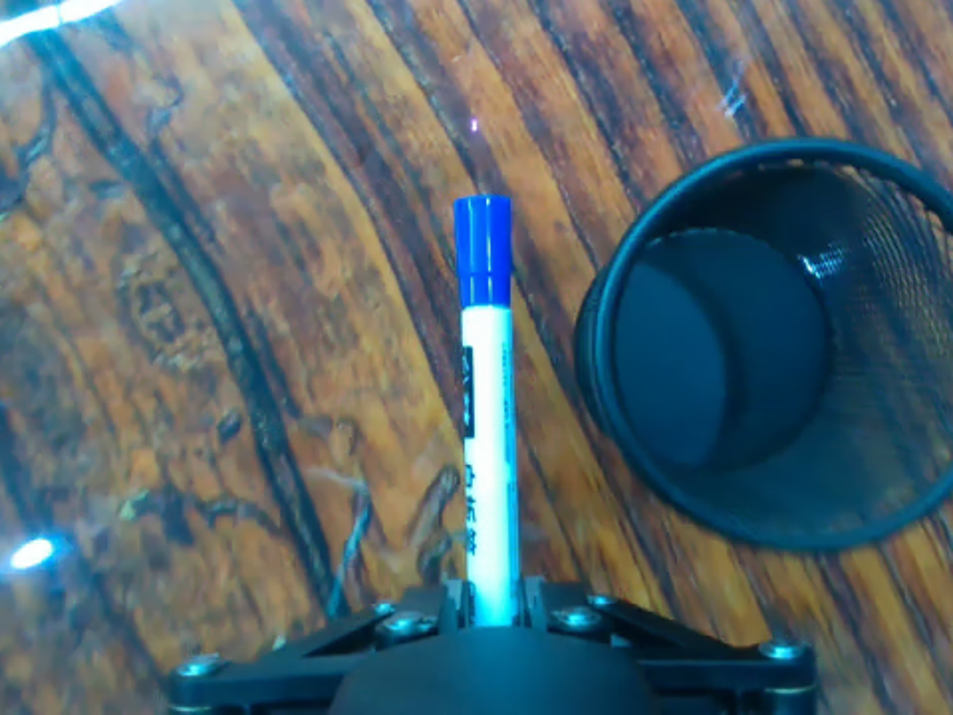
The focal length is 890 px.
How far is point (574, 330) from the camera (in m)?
0.29
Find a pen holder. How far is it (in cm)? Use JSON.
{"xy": [795, 324], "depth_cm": 28.4}
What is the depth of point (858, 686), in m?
0.29
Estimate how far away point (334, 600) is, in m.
0.29
